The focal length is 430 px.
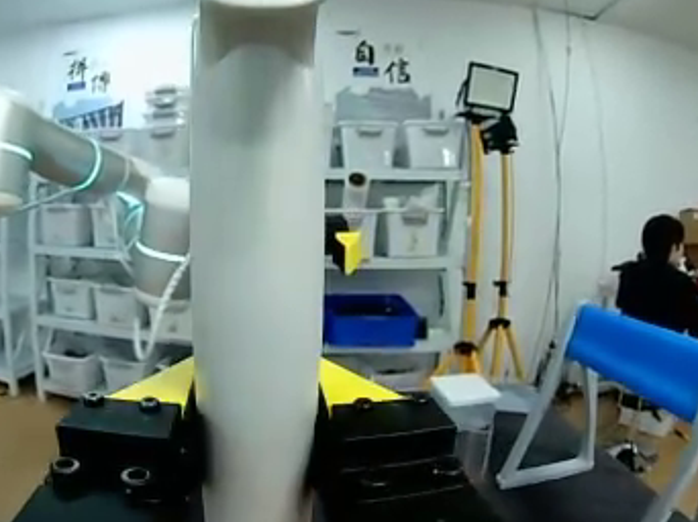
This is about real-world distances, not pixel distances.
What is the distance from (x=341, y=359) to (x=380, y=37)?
6.456 ft

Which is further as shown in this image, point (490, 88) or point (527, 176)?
point (527, 176)

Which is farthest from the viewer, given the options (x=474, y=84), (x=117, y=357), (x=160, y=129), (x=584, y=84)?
(x=584, y=84)

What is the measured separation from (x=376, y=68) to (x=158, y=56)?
56.57 inches

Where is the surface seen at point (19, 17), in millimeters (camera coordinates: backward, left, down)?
(-2079, 2355, -1766)

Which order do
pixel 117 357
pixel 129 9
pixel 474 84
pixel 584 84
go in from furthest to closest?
pixel 584 84, pixel 129 9, pixel 117 357, pixel 474 84

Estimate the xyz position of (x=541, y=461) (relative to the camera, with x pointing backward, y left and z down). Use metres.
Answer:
(-0.592, -0.323, 0.326)

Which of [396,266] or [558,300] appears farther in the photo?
[558,300]

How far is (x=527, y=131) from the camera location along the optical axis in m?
2.584

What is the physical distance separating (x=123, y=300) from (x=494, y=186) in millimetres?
2239

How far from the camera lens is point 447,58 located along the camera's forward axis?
8.245 ft

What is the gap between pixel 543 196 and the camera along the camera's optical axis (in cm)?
261.9

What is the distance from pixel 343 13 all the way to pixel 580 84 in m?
1.766

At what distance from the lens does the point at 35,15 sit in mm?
2123

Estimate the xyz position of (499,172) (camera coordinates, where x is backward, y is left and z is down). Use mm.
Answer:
(-2565, -962, -523)

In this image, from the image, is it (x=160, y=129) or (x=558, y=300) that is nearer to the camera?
(x=160, y=129)

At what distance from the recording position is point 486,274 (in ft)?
8.530

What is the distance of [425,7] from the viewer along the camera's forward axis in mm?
2475

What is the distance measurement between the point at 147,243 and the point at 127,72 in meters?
2.545

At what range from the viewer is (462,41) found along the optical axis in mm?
2512

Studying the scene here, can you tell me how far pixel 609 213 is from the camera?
268.1 centimetres

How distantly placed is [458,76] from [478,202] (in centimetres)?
108.2

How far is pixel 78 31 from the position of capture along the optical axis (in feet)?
7.610
